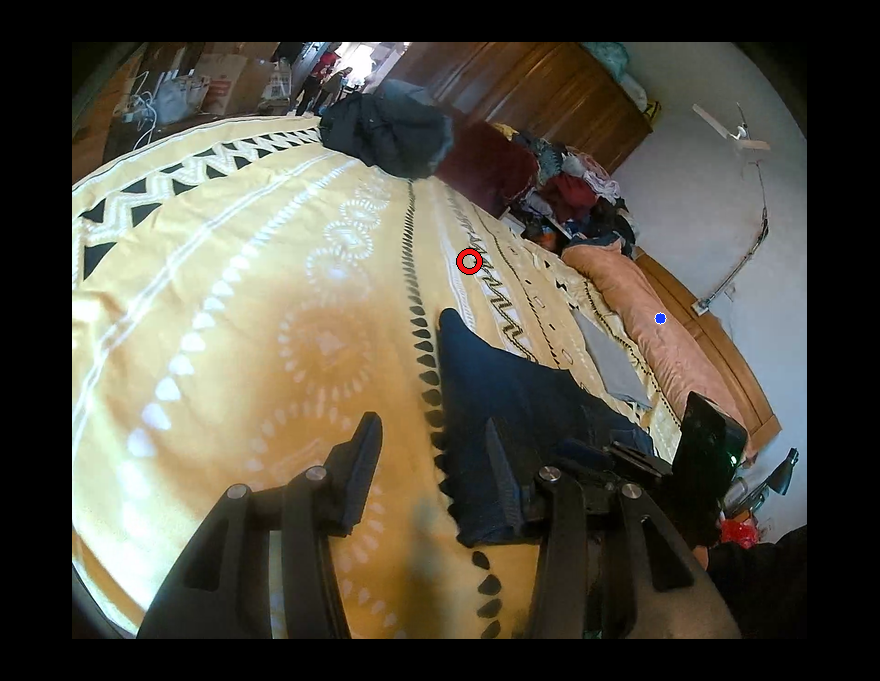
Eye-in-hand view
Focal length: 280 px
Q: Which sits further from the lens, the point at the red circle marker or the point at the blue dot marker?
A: point at the blue dot marker
